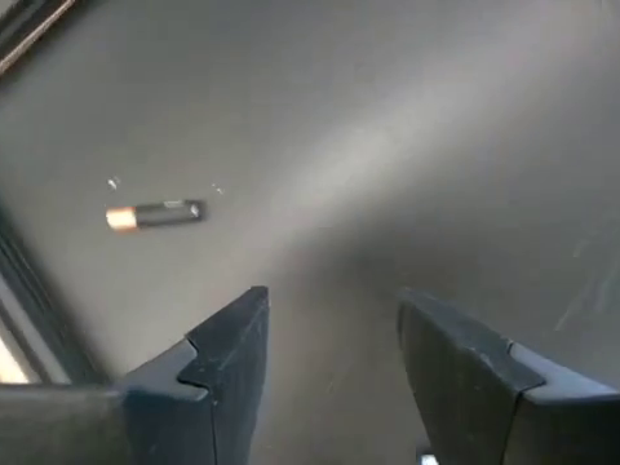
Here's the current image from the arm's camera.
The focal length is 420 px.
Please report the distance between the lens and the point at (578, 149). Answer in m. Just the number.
0.184
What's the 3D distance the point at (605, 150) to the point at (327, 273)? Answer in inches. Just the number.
5.2
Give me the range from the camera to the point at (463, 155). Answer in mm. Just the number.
190
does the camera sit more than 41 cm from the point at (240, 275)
No
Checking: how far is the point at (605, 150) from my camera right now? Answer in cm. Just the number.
18.2
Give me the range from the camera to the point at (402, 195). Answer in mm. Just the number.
194
